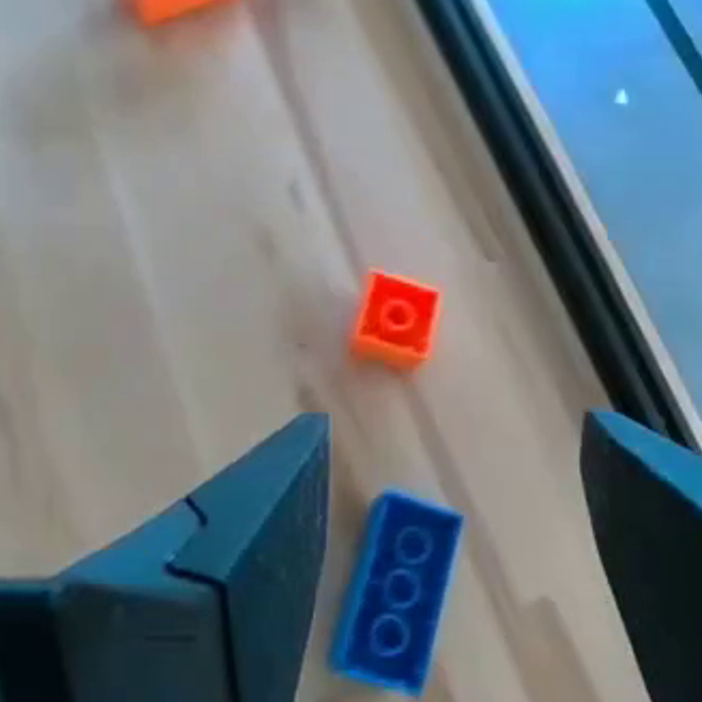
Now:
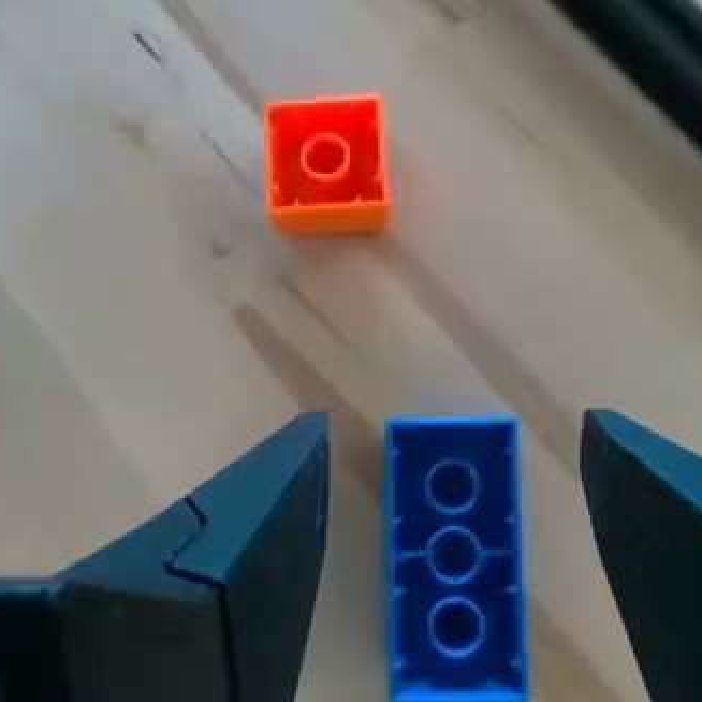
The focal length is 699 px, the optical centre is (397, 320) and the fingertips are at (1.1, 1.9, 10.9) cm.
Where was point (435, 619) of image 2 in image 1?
[378, 627]
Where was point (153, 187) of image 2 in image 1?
[271, 288]
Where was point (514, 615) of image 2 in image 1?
[427, 639]
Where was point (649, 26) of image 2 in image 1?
[598, 308]
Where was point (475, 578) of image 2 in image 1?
[410, 607]
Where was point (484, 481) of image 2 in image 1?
[433, 547]
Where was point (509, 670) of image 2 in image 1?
[413, 677]
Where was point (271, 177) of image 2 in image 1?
[363, 315]
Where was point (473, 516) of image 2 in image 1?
[421, 566]
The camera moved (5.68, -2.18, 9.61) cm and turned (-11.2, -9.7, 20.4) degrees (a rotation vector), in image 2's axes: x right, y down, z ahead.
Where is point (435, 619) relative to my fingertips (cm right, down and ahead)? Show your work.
Match in image 1: (378, 627)
Lens distortion: small
Without the rotation = (378, 627) rotated by (11.2, 9.7, -20.4) degrees = (573, 450)
Parallax in y = 450 - 619 = -169 px
Pixels from centre = 450 - 320 = 130 px
Depth = (focal length * move down - pixels from centre * move ahead) / parallax = (699 * (-2.18) - 130 * 9.61) / (-169) = (-1523.82 - 1249.3) / (-169) = -2773.12 / (-169) = 16.4 cm
Right of the camera = (x - centre x) * depth / focal length = (435 - 397) * 16.4 / 699 = 0.9 cm
Down from the camera = (y - centre y) * depth / focal length = (619 - 320) * 16.4 / 699 = 7.0 cm
From the fingertips = (right, down, depth) - fingertips = (0.9, 7.0, 16.4) - (1.1, 1.9, 10.9) = (-0.2, 5.1, 5.5) cm
Between the fingers? no
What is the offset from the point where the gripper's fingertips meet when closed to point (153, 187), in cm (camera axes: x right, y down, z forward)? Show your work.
Match in image 1: (271, 288)
Lens distortion: small
Without the rotation = (271, 288) rotated by (11.2, 9.7, -20.4) degrees = (360, 178)
Parallax in x = 360 - 153 = 207 px
Pixels from centre = 360 - 397 = -37 px
Depth = (focal length * move right - pixels from centre * move ahead) / parallax = (699 * 5.68 - (-37) * 9.61) / 207 = (3970.32 - (-355.57)) / 207 = 4325.89 / 207 = 20.9 cm
Right of the camera = (x - centre x) * depth / focal length = (153 - 397) * 20.9 / 699 = -7.3 cm
Down from the camera = (y - centre y) * depth / focal length = (187 - 320) * 20.9 / 699 = -4.0 cm
From the fingertips = (right, down, depth) - fingertips = (-7.3, -4.0, 20.9) - (1.1, 1.9, 10.9) = (-8.4, -5.9, 10.0) cm
Between the fingers? no
